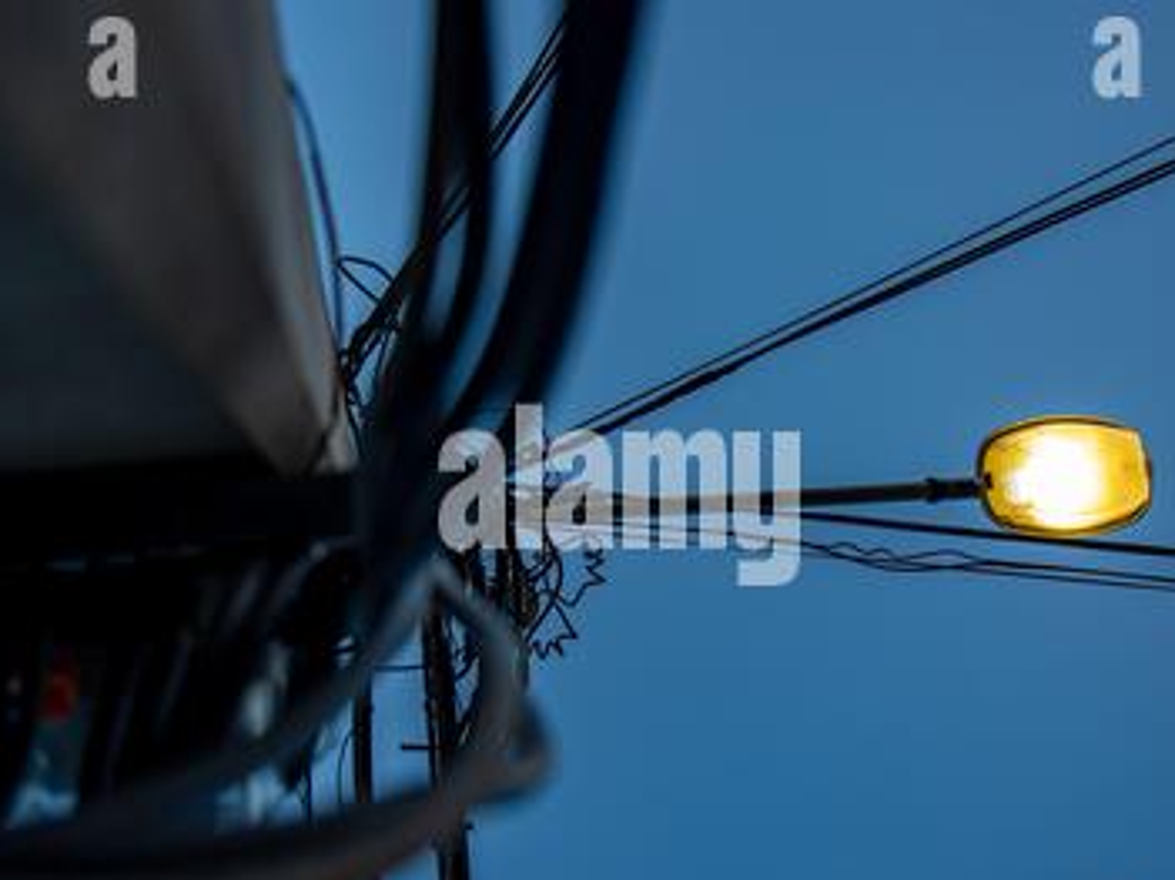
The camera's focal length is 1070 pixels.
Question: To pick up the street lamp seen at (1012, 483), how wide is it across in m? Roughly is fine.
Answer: 0.3m

